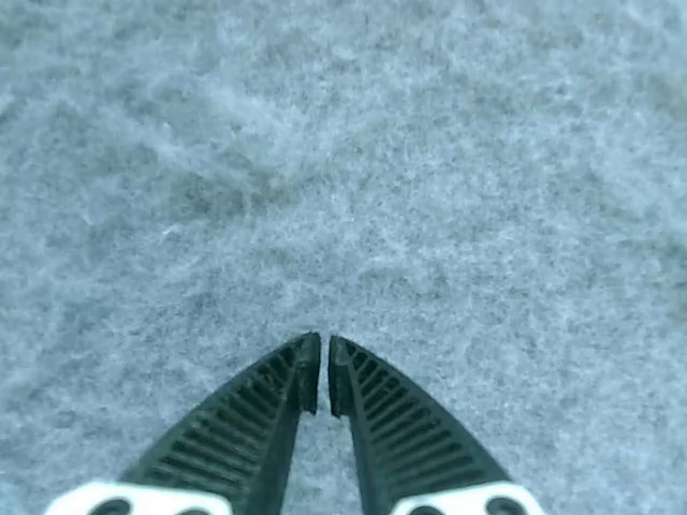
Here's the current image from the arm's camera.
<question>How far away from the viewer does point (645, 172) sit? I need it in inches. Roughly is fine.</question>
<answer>It's roughly 5 in from the lens.</answer>
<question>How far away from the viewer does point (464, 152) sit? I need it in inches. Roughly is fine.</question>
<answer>It's roughly 6 in from the lens.</answer>
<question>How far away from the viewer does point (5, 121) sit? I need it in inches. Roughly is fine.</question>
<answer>It's roughly 6 in from the lens.</answer>
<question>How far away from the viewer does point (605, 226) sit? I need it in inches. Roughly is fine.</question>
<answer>It's roughly 5 in from the lens.</answer>
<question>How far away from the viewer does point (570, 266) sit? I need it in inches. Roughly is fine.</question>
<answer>It's roughly 5 in from the lens.</answer>
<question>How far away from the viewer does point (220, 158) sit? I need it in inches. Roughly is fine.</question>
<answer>It's roughly 6 in from the lens.</answer>
